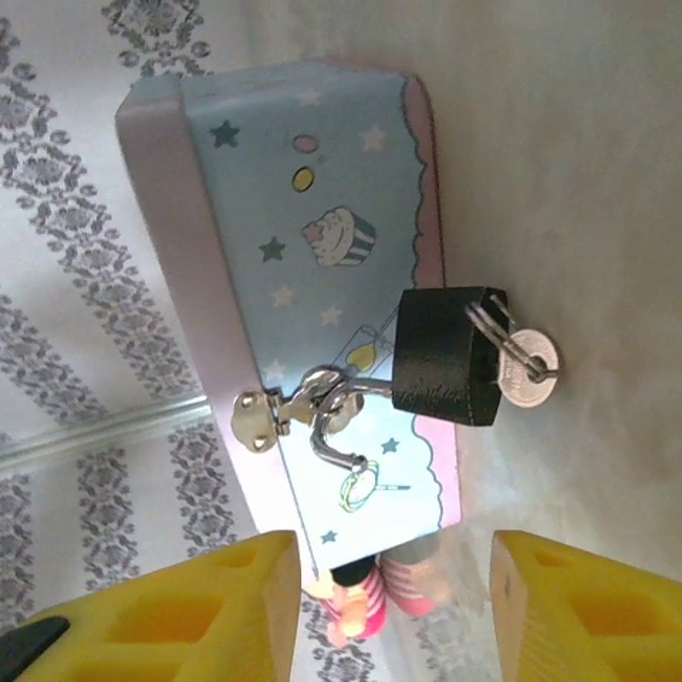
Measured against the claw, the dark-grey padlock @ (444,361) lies right.
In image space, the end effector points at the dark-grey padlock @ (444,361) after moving up.
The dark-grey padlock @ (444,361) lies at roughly 131 mm from the camera.
